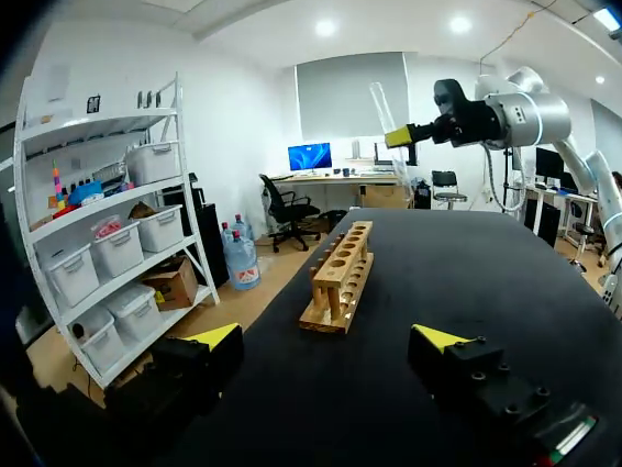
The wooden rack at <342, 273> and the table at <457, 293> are 0.2 m apart.
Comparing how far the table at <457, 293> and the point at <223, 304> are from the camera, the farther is the point at <223, 304>.
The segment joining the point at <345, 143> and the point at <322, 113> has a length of 0.5 m.
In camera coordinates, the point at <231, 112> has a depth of 2.2 m.
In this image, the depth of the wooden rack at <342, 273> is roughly 0.3 m.
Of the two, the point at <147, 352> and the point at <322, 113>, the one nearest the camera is the point at <147, 352>.
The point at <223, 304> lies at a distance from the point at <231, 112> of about 2.0 m.
